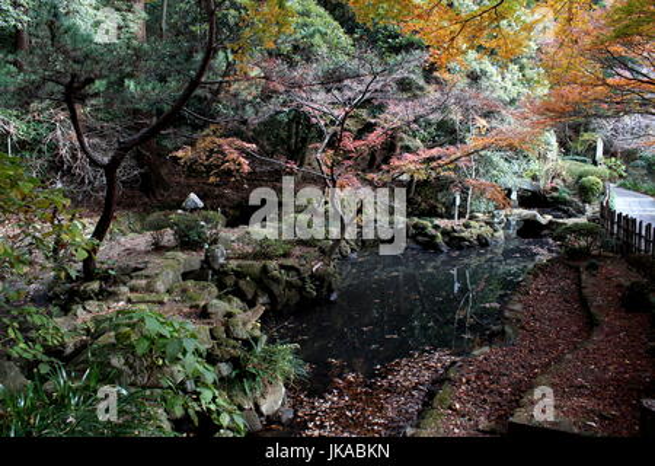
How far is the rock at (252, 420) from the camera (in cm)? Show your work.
Opposite edges: (249, 409), (257, 432)
Actual size: about 21.4 cm
Apparent size = sqrt((257 - 249)^2 + (432 - 409)^2) = 24 px
Focal length: about 410 px
Depth = focal length * actual size / apparent size = 410 * 21.4 / 24 = 365.6 cm
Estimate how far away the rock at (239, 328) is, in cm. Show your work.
Opposite edges: (226, 329), (248, 329)
Actual size: about 23.6 cm
Apparent size = 248 - 226 = 22 px
Depth = focal length * actual size / apparent size = 410 * 23.6 / 22 = 439.8 cm
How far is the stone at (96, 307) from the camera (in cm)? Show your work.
Opposite edges: (83, 306), (106, 306)
Actual size: about 24.9 cm
Apparent size = 106 - 83 = 23 px
Depth = focal length * actual size / apparent size = 410 * 24.9 / 23 = 443.9 cm
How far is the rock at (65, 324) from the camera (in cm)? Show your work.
Opposite edges: (55, 322), (77, 322)
Actual size: about 22.1 cm
Apparent size = 77 - 55 = 22 px
Depth = focal length * actual size / apparent size = 410 * 22.1 / 22 = 411.9 cm
